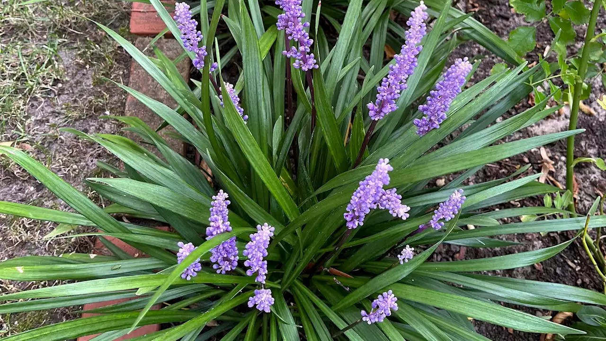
Operator: How far is the purple flower bud located at <220, 227> from me, looking through this camera in centimeters? Reply in plain English.
Robot: In camera coordinates, the purple flower bud located at <220, 227> has a depth of 56.6 centimetres.
Operator: The red brick located at <155, 88> — depth in centimeters? Reply in plain English.
Robot: From where the picture was taken, the red brick located at <155, 88> is about 103.8 centimetres away.
Operator: From the red brick located at <155, 88>, how far is the purple flower bud located at <220, 227> in centimeters? Reply in plain English.
Robot: The distance separating the red brick located at <155, 88> and the purple flower bud located at <220, 227> is roughly 54.9 centimetres.
Operator: The dark purple stalk located at <290, 107> closer than the green strap leaf located at <259, 159>?
Robot: No.
